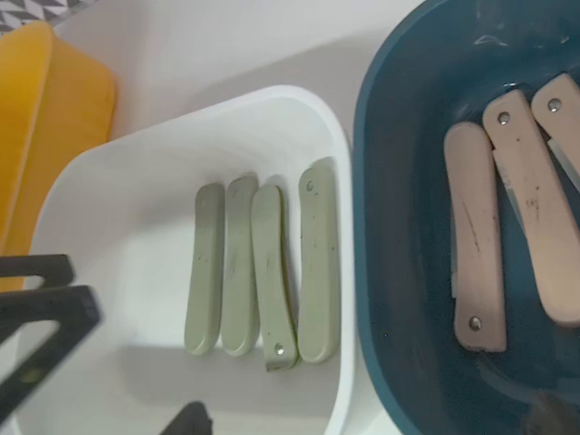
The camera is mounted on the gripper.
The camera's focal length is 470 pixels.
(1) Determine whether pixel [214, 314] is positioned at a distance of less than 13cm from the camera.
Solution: no
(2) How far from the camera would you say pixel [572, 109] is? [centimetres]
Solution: 19.2cm
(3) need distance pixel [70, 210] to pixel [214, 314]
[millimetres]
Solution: 137mm
